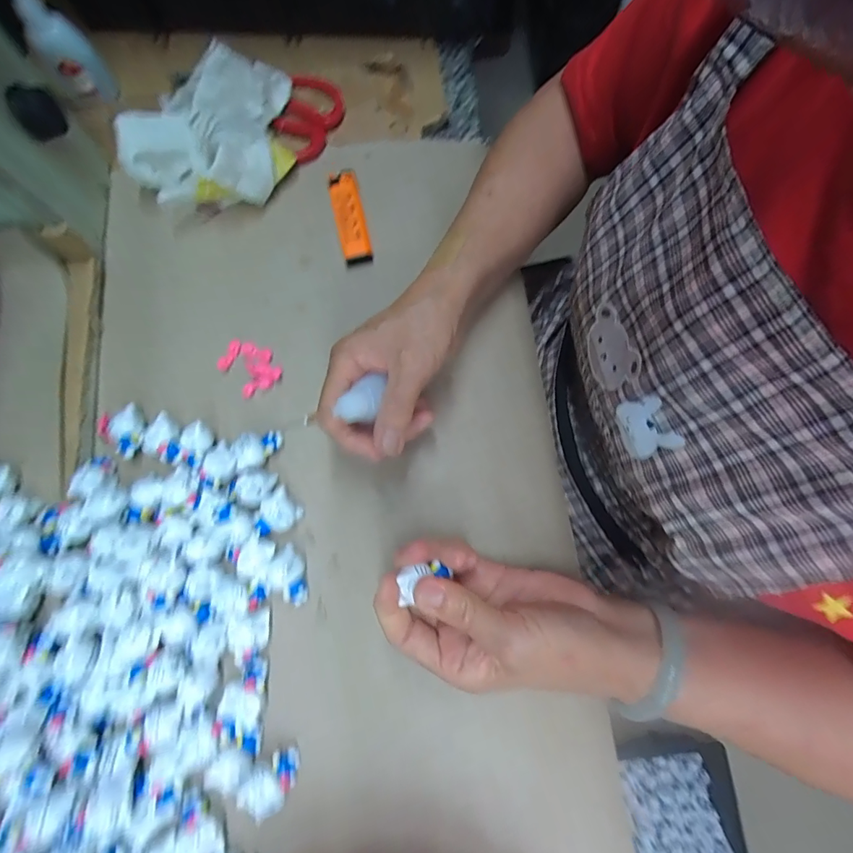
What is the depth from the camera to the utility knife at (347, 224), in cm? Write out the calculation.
Edges: (340, 172), (359, 263)
Real size parallel to the image plane ≈ 7.5 cm
Size in the image = √((359 - 340)² + (263 - 172)²) = 93 px
Focal length ≈ 450 px
Depth = focal length × real size / size in the image = 450 × 7.5 / 93 = 36.3 cm
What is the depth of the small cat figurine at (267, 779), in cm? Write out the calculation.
Edges: (297, 748), (248, 814)
Real size parallel to the image plane ≈ 5.0 cm
Size in the image = √((297 - 248)² + (814 - 748)²) = 82 px
Depth = focal length × real size / size in the image = 450 × 5.0 / 82 = 27.4 cm
